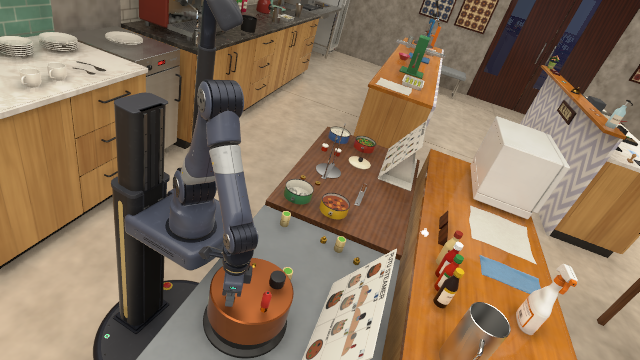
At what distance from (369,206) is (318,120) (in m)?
2.786

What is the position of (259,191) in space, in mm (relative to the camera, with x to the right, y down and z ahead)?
(-488, 93, 3031)

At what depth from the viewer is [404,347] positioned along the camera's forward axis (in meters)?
1.096

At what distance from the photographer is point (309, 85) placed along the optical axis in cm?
542.4

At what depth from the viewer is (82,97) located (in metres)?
1.939

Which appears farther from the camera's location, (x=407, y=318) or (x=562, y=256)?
(x=562, y=256)

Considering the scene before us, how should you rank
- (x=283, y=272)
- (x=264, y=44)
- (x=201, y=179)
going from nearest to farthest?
(x=201, y=179) < (x=283, y=272) < (x=264, y=44)

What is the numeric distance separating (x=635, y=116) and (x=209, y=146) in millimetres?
8028

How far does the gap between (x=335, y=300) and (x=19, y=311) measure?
1.584 m

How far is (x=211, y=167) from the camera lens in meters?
1.059

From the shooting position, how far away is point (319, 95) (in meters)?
5.186

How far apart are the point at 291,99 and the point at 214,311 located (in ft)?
13.216

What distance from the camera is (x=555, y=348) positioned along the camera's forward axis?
1237mm

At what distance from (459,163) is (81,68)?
2231mm

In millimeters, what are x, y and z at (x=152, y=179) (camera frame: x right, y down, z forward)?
(-559, -2, 1254)

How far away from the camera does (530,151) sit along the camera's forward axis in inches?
68.56

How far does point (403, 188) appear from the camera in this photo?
2.059 m

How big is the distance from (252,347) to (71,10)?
253.8 centimetres

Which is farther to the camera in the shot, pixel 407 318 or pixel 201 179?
pixel 407 318

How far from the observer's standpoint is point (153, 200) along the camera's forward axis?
4.271 ft

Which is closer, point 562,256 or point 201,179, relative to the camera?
point 201,179

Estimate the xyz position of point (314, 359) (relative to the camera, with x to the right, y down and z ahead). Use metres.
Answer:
(-0.015, 0.506, 1.059)

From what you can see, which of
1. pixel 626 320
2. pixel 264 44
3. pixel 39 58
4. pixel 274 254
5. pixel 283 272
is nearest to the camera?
pixel 283 272
